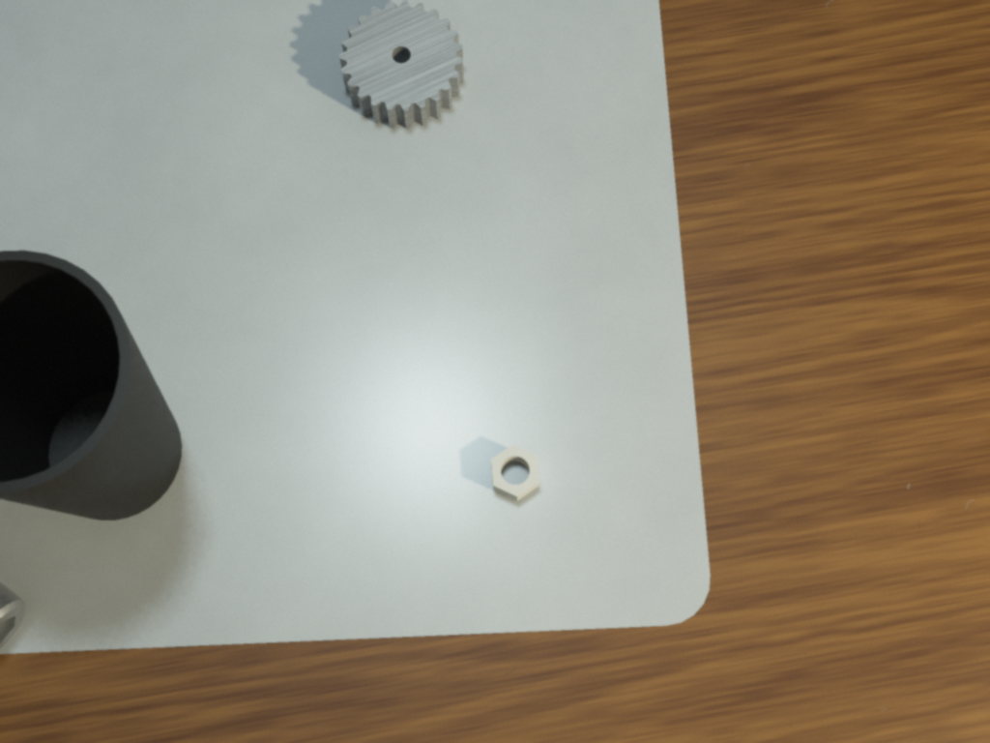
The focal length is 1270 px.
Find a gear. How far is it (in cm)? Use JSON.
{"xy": [402, 64], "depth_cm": 47.6}
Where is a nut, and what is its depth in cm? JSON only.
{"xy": [521, 458], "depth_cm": 44.1}
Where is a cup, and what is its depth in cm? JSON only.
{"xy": [74, 396], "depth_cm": 44.5}
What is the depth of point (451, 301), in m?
0.465
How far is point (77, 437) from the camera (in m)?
0.446
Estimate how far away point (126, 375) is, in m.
0.347
